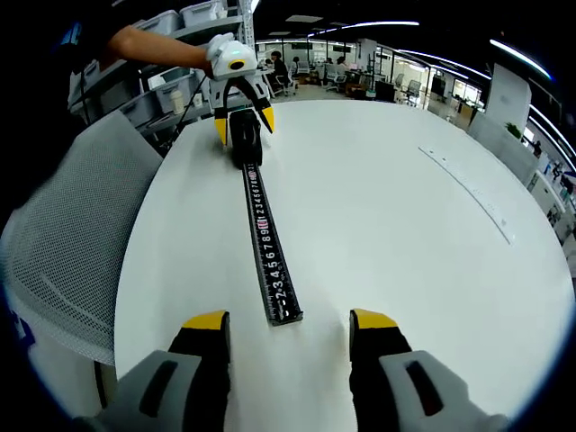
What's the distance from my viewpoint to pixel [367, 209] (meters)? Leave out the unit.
0.219

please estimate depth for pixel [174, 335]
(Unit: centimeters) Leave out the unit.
12.5

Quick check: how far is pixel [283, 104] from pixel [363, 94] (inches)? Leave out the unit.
164.0

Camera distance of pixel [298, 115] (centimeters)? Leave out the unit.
47.0

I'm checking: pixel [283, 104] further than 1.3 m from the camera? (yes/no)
no

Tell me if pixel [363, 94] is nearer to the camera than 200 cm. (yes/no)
no

